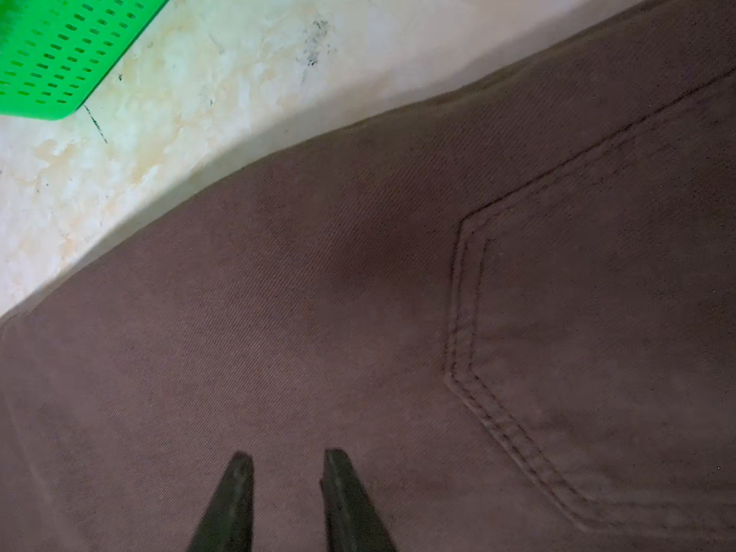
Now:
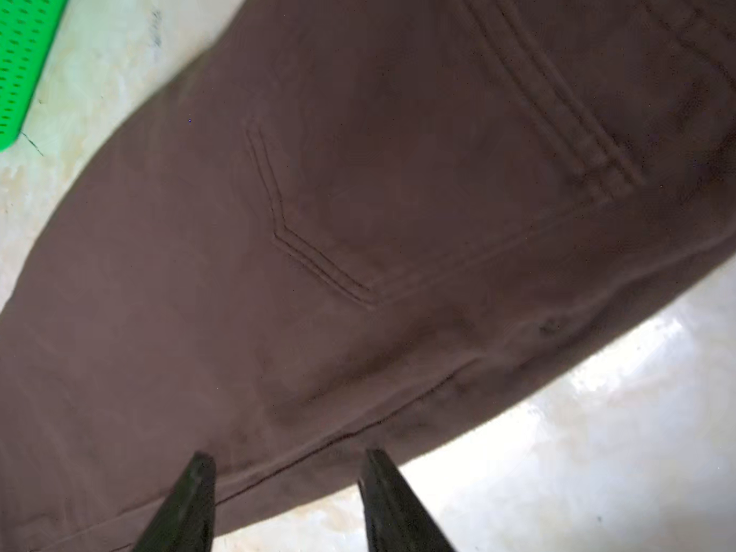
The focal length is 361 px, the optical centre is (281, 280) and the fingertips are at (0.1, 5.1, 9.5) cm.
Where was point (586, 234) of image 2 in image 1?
out of view
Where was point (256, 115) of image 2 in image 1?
[492, 224]
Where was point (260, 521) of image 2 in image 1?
out of view
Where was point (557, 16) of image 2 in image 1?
out of view
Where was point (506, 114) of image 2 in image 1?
out of view
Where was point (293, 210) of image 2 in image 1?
[490, 352]
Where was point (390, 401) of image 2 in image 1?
out of view
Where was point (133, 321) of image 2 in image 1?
[187, 392]
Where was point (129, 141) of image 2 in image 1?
[269, 190]
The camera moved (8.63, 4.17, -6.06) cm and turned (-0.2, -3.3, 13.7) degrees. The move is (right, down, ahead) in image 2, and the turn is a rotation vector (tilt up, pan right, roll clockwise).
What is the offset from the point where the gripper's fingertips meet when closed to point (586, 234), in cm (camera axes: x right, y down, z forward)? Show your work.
In image 1: out of view, so can't triangulate
Depth by eye ≈ 13.6 cm
Right of the camera = (x - centre x) * depth / focal length = (586 - 281) * 13.6 / 361 = 11.5 cm
Down from the camera = (y - centre y) * depth / focal length = (234 - 280) * 13.6 / 361 = -1.7 cm
Offset = (right, down, depth) - fingertips = (11.5, -1.7, 13.6) - (0.1, 5.1, 9.5) = (11.4, -6.8, 4.1) cm
Would the fingertips close on that exact spot? no
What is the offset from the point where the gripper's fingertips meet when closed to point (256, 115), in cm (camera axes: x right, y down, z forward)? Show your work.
In image 1: (492, 224)
Lens distortion: small
Without the rotation = (492, 224) rotated by (0.2, 3.3, -13.7) degrees = (500, 168)
Shift in x = 500 - 256 = 244 px
Pixels from centre = 500 - 281 = 219 px
Depth = (focal length * move right - pixels from centre * move ahead) / shift = (361 * 8.63 - 219 * (-6.06)) / 244 = (3115.43 - (-1327.14)) / 244 = 4442.57 / 244 = 18.2 cm
Right of the camera ≈ -1.3 cm
Down from the camera ≈ -7.8 cm
Offset = (right, down, depth) - fingertips = (-1.3, -7.8, 18.2) - (0.1, 5.1, 9.5) = (-1.4, -12.9, 8.7) cm
Would the fingertips close on that exact spot? no
